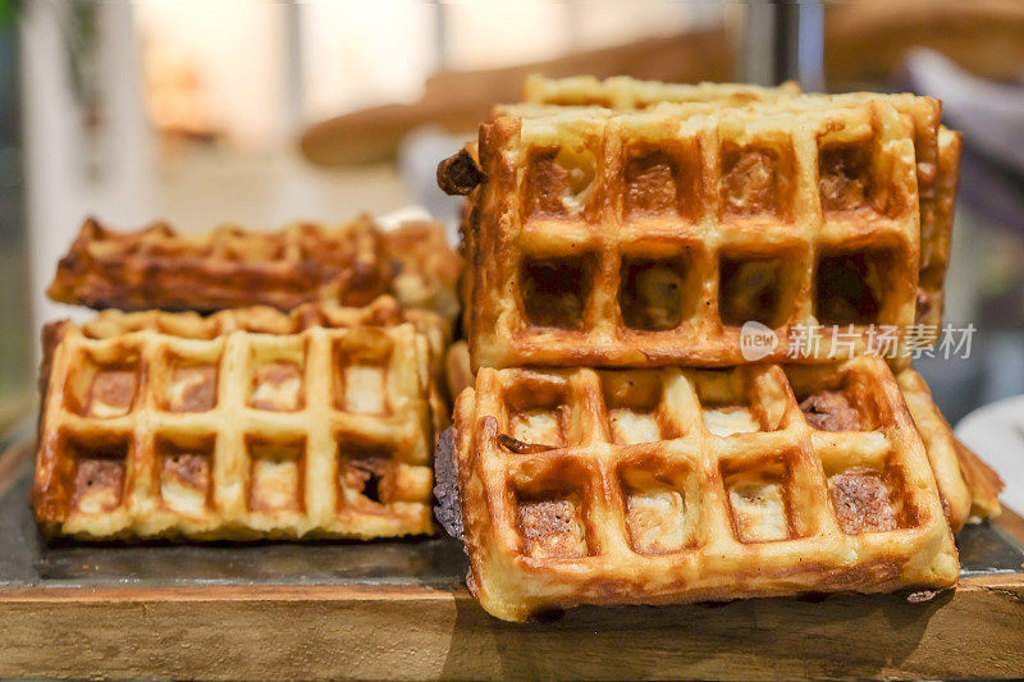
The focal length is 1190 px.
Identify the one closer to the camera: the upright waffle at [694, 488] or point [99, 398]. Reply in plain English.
Depth-wise, of the upright waffle at [694, 488] and point [99, 398], the nearer is the upright waffle at [694, 488].

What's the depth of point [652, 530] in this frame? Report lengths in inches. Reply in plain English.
The depth of point [652, 530] is 11.3 inches.

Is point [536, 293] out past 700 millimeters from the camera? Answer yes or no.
no

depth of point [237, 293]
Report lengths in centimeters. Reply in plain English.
Point [237, 293] is at a depth of 38.5 centimeters.

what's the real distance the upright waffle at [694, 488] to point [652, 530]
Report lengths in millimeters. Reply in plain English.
The direct distance between the upright waffle at [694, 488] and point [652, 530] works out to 14 millimeters.

